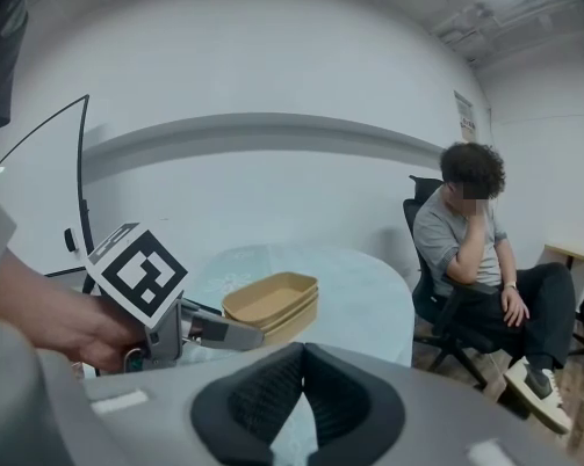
Estimate how far point (x=362, y=304) lies from point (x=189, y=292) in the physical scene.
A: 34 in B: 11 in C: 6 in D: 19 in
D: 19 in

Where along the depth axis is point (x=189, y=292), counting from the camera?
A: 77 in B: 19 in C: 38 in
B: 19 in

How far is point (x=221, y=235) from me, looking through this camera?
A: 20 in B: 41 in
B: 41 in

